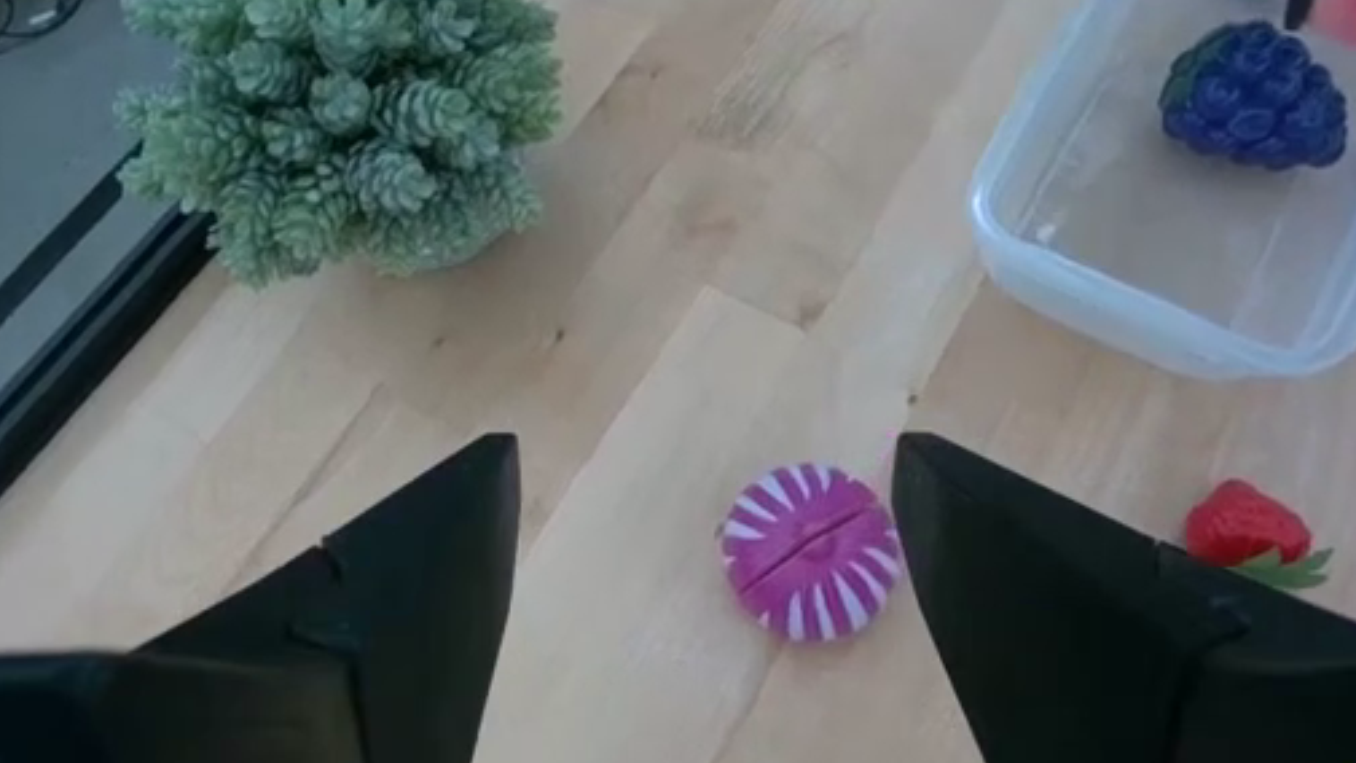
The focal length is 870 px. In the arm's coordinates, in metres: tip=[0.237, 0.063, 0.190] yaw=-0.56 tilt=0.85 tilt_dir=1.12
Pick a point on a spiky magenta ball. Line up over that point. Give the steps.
Spiky magenta ball: at (814, 554)
Spot straight below the gripper: (742, 672)
Offset right in the image ≈ 0.024 m
Offset up in the image ≈ 0.028 m
Image right, in the arm's axes = (cos(yaw), sin(yaw)) = (cos(-0.56), sin(-0.56)) = (0.847, -0.531)
Image up, in the arm's axes = (-sin(yaw), cos(yaw)) = (0.531, 0.847)
Move = offset right · image right + offset up · image up = 0.024 · (0.847, -0.531) + 0.028 · (0.531, 0.847) = (0.035, 0.011) m
Target = tip + move = (0.237, 0.063) + (0.035, 0.011) = (0.272, 0.074) m
Distance to move = √(0.035² + 0.011²) = 0.037 m
Lined up before moving (within 0.02 m)? 0.037 ≥ 0.02, so no
